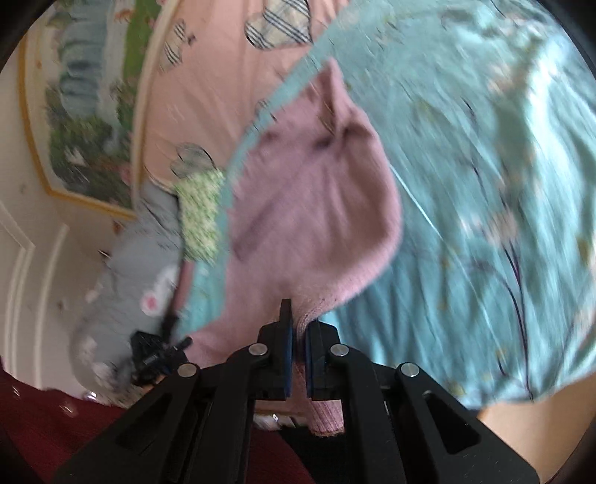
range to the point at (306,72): 0.423 m
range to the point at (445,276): 0.126 m
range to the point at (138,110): 0.691 m
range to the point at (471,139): 0.116 m
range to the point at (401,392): 0.058 m
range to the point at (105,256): 2.057 m
